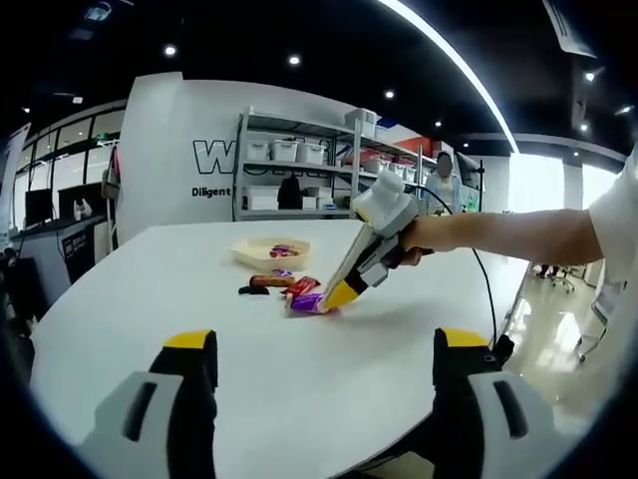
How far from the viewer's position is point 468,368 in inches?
2.33

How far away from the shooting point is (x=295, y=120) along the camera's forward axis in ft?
7.319

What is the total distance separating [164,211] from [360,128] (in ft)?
9.231

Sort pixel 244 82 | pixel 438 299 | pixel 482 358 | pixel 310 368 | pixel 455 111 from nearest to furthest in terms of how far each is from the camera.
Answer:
pixel 482 358, pixel 310 368, pixel 438 299, pixel 244 82, pixel 455 111

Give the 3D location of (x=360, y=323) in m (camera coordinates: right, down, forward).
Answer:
(0.054, 0.121, 0.284)

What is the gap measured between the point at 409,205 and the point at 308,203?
2.523 m

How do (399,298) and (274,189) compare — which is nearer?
(399,298)

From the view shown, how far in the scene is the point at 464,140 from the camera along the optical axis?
4.308 m

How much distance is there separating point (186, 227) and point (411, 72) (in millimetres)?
3641

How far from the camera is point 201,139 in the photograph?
2126 millimetres

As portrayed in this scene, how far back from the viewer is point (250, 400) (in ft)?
0.465

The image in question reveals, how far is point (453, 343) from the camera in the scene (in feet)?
0.260

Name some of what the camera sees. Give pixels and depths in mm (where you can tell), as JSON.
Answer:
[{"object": "container", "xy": [272, 253]}, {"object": "purple packet", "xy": [306, 302], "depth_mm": 303}]

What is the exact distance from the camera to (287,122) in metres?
2.279

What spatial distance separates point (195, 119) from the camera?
2.013 m

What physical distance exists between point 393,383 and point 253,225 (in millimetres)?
1026

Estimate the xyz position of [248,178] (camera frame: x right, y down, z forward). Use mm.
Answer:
(-974, -807, 2564)

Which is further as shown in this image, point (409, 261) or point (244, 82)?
point (244, 82)
